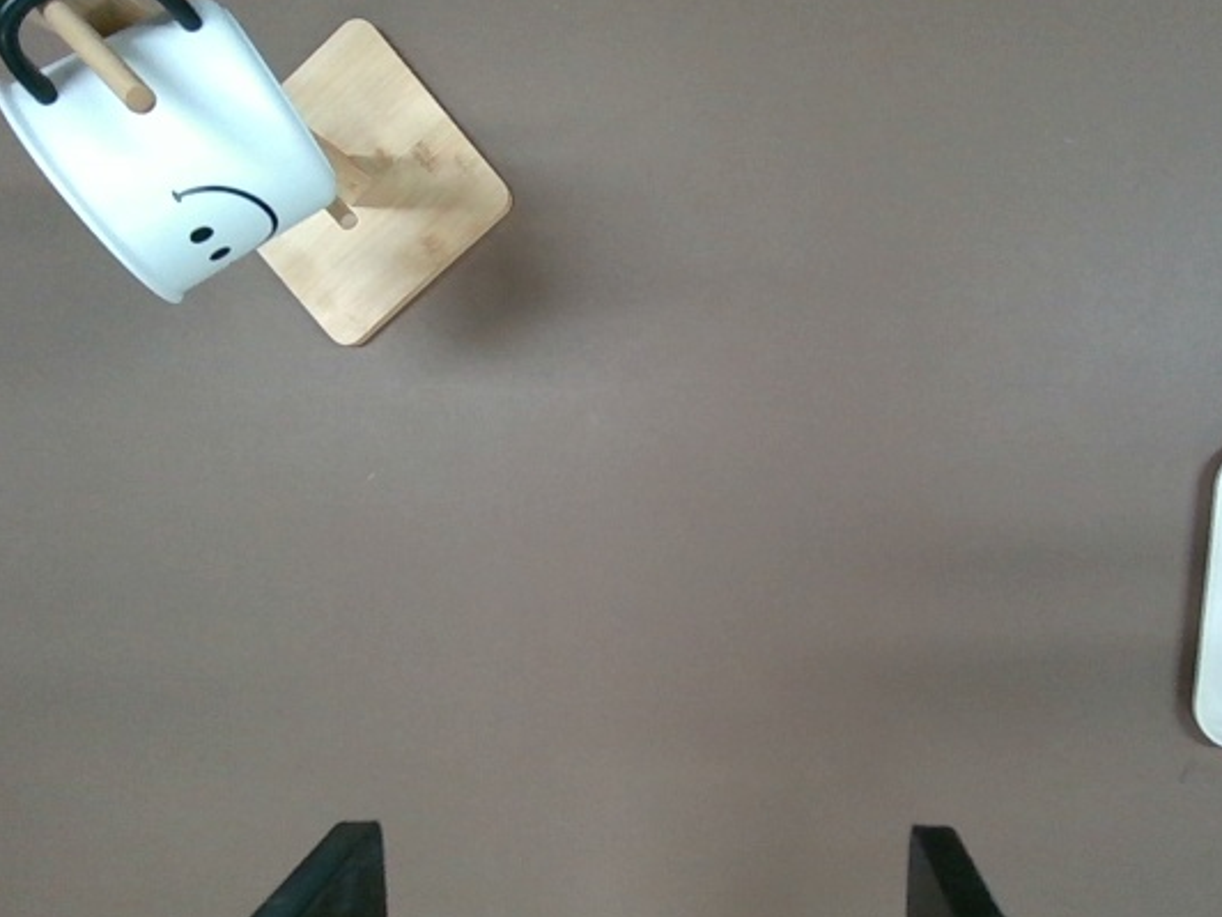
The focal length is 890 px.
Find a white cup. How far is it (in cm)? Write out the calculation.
Position in the image: (182, 187)
Opposite edges: (46, 171), (247, 37)
Size in pixels = √((247 − 46)² + (171 − 37)²) = 242 px
Real size ≈ 8.7 cm
Depth = focal length × real size / size in pixels = 890 × 8.7 / 242 = 32.0 cm
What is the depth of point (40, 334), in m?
0.633
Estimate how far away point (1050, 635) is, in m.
0.633
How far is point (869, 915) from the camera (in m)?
0.661
